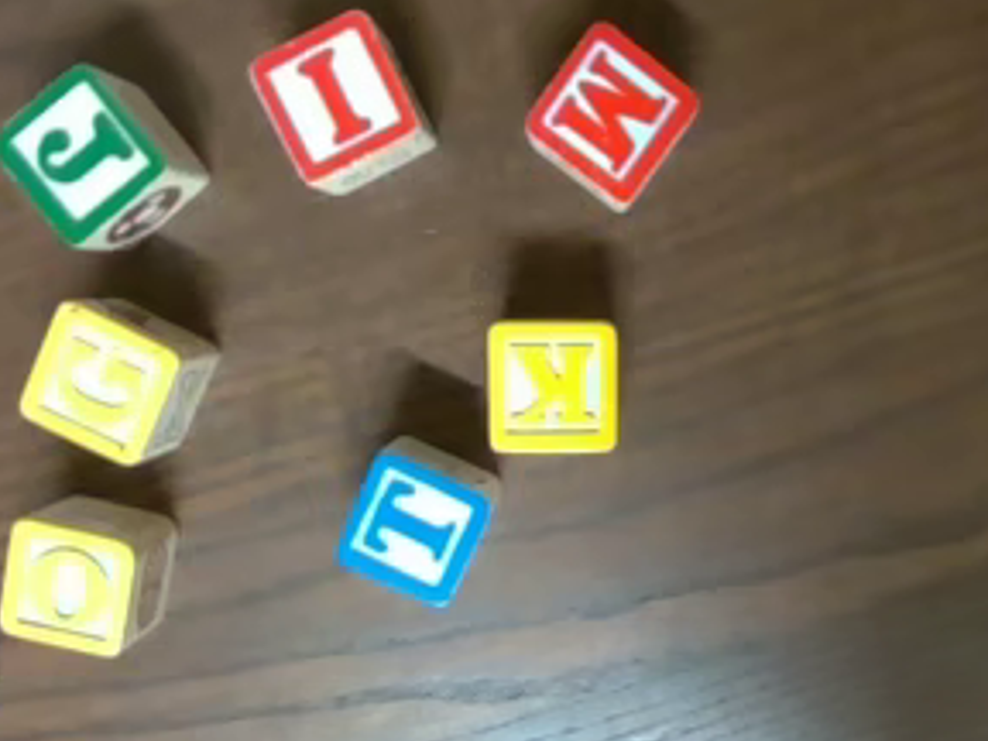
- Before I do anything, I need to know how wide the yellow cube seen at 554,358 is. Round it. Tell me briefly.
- Approximately 3 cm.
